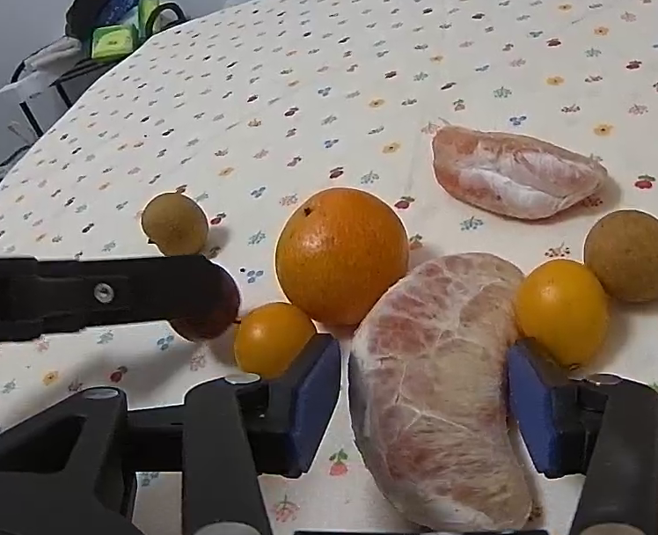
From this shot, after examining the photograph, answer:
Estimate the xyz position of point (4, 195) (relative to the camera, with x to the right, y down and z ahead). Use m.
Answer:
(-0.229, -0.044, 0.421)

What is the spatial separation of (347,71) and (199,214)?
142 millimetres

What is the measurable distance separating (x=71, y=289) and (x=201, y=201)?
6.82 inches

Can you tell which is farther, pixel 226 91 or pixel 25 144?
pixel 25 144

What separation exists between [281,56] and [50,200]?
0.581 ft

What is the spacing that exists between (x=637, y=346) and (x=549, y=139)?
0.360ft

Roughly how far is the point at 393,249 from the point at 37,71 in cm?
206.4

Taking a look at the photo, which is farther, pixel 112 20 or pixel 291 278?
pixel 112 20

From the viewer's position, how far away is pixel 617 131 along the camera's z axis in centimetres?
23.0

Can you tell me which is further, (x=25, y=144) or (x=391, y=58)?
(x=25, y=144)

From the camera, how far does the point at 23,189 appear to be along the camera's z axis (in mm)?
417

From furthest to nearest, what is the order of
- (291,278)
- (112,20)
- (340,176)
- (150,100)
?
1. (112,20)
2. (150,100)
3. (340,176)
4. (291,278)

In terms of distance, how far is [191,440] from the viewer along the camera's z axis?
3.25 inches

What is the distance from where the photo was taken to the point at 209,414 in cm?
9.0

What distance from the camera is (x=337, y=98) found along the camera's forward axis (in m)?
0.338

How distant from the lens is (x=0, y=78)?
2222 millimetres

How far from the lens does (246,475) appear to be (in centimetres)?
7.4

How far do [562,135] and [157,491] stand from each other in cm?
19.3

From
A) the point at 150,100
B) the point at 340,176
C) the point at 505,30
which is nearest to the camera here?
the point at 340,176

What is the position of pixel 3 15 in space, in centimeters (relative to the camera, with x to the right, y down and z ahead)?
(-120.1, -85.0, 203.0)

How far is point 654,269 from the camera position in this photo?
157mm

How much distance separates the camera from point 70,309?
14.0cm

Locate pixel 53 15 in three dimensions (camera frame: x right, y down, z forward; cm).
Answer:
(-96.8, -81.9, 199.0)
